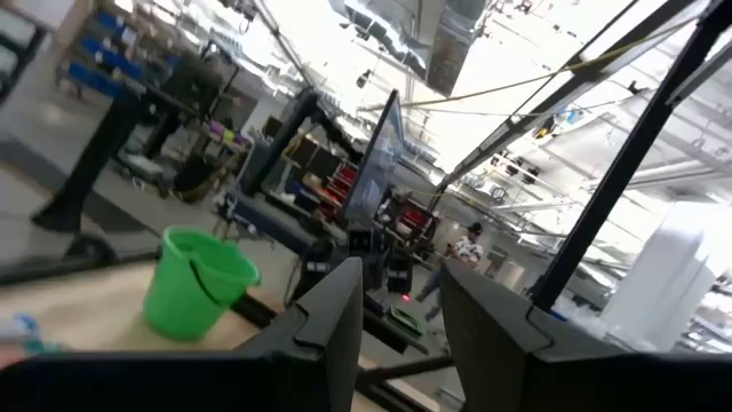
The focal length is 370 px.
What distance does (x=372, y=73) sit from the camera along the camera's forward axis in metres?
5.095

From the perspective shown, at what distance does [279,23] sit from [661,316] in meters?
5.473

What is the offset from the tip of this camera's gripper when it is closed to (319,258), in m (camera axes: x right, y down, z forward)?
(-0.095, 0.064, 0.528)

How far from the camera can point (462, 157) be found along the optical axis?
5.032 metres

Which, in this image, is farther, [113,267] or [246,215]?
[246,215]

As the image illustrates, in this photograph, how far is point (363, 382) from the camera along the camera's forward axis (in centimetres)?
75.1

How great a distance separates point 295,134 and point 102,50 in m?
5.083

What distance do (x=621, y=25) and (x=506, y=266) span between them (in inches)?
143.18

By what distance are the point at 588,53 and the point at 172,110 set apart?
4.145 metres

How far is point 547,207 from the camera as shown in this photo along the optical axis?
16.112 ft

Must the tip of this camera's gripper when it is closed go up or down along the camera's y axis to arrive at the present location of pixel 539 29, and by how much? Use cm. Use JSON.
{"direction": "up", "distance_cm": 140.6}

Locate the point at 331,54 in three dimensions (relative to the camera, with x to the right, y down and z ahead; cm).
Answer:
(-54.0, -219.3, 522.3)

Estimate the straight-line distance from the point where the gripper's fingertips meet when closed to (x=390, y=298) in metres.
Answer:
1.203

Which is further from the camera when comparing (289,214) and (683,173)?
(683,173)

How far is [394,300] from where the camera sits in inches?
50.75

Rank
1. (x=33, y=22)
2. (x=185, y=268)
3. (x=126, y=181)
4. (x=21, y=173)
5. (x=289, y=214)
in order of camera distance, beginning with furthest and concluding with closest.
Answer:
(x=126, y=181)
(x=33, y=22)
(x=21, y=173)
(x=289, y=214)
(x=185, y=268)

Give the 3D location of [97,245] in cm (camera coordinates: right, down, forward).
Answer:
(-47.6, 6.3, 64.3)

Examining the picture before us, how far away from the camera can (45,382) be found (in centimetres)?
3.5

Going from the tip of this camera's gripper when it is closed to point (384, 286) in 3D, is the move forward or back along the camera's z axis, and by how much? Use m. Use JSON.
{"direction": "forward", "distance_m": 0.560}

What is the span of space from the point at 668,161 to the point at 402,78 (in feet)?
10.186

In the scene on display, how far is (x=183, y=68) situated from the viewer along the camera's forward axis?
13.830ft

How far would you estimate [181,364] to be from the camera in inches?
1.37

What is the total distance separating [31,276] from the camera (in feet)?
1.674

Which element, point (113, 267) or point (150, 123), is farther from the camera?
point (150, 123)

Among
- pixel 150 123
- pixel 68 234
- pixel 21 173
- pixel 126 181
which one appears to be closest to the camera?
pixel 68 234

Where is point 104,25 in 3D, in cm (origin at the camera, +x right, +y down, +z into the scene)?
(-339.5, -235.6, 469.8)

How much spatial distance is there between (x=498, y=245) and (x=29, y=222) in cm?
464.3
